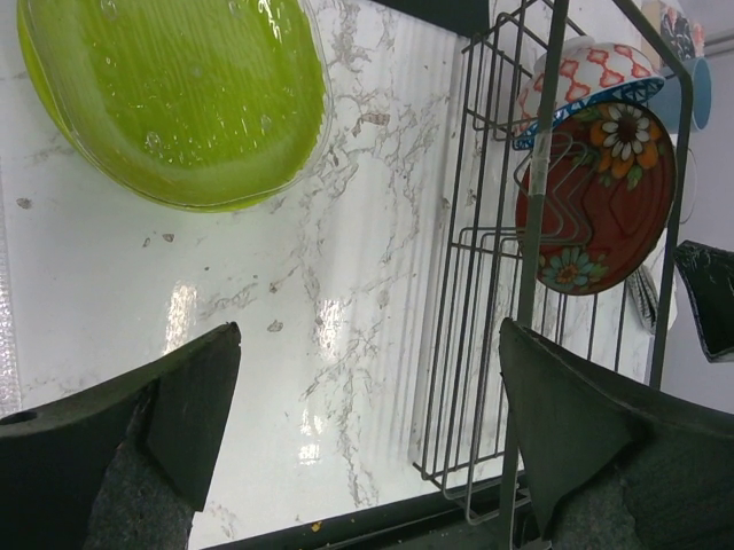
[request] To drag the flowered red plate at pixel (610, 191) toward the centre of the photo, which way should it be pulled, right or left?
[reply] left
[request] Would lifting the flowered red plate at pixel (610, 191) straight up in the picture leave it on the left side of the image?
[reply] no
